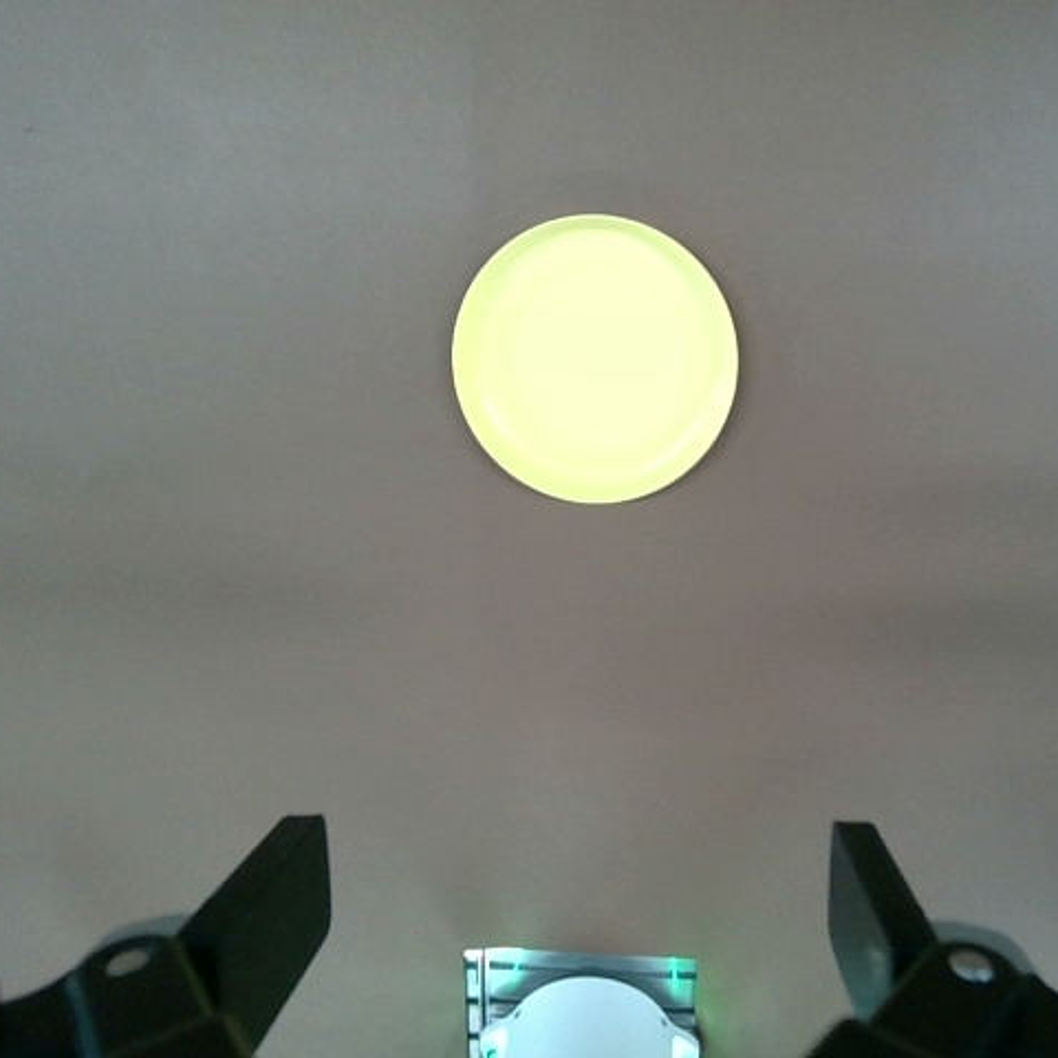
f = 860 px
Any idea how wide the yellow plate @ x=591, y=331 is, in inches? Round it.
That'd be about 7 inches.

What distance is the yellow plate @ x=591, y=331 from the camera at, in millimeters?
It's roughly 561 millimeters from the lens.

